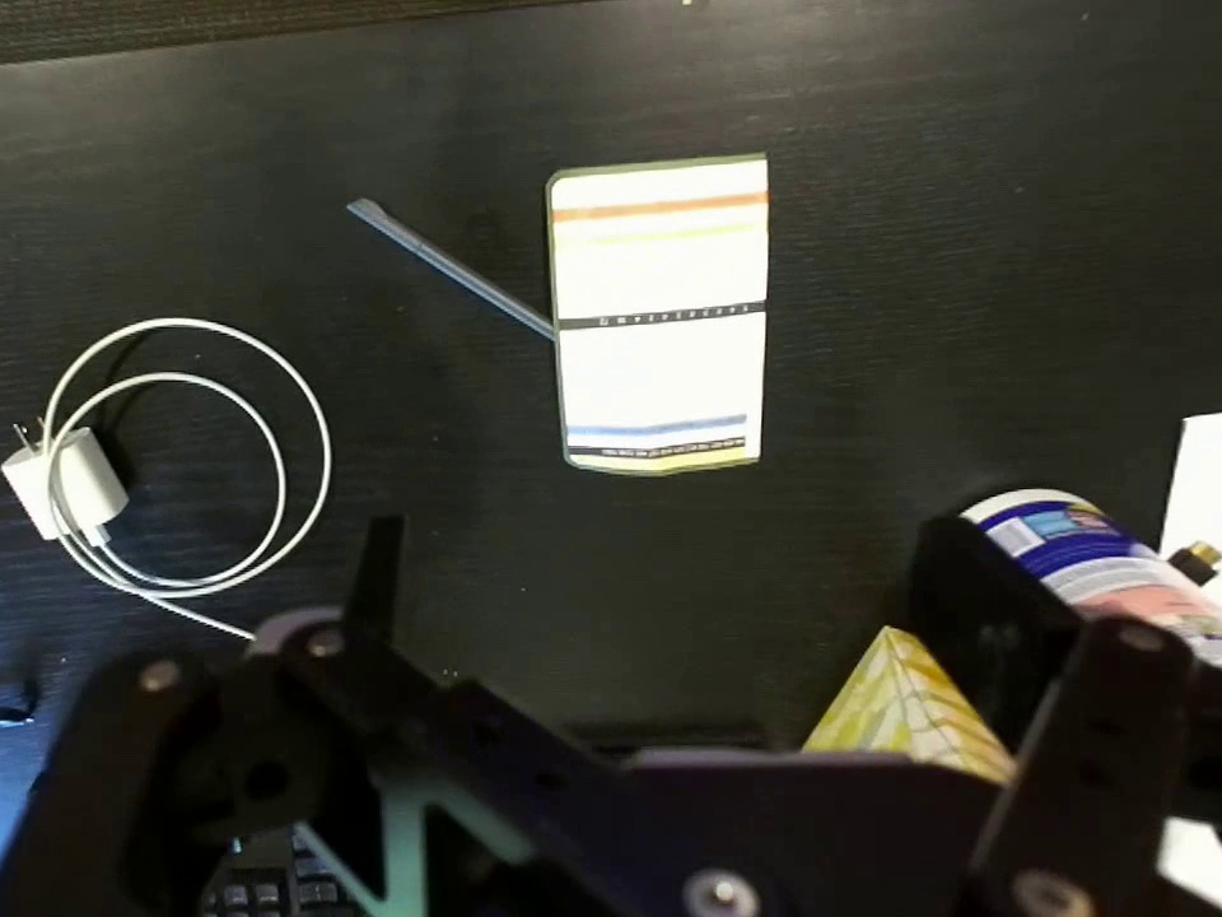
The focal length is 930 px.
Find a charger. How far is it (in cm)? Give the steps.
Location: (96, 494)
Opposite edges: (25, 507), (106, 457)
Apparent size = sqrt((106 - 25)^2 + (507 - 457)^2) = 95 px
Actual size: about 4.6 cm
Depth = focal length * actual size / apparent size = 930 * 4.6 / 95 = 45.0 cm
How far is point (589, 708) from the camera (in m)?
0.556
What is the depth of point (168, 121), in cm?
41.7
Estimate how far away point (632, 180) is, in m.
0.428
